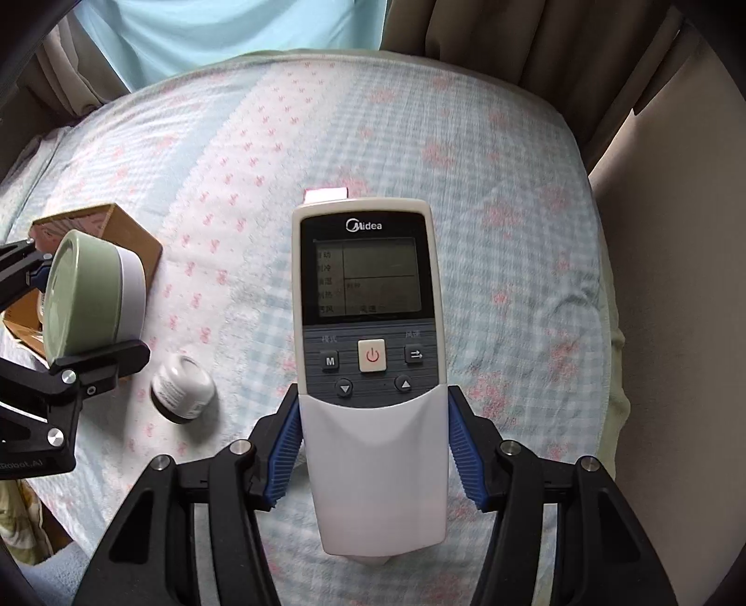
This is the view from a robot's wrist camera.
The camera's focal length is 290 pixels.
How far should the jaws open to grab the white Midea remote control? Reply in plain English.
To grasp the white Midea remote control, the gripper must open about 5.3 centimetres.
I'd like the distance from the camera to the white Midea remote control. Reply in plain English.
In this image, the depth of the white Midea remote control is roughly 9.8 centimetres.
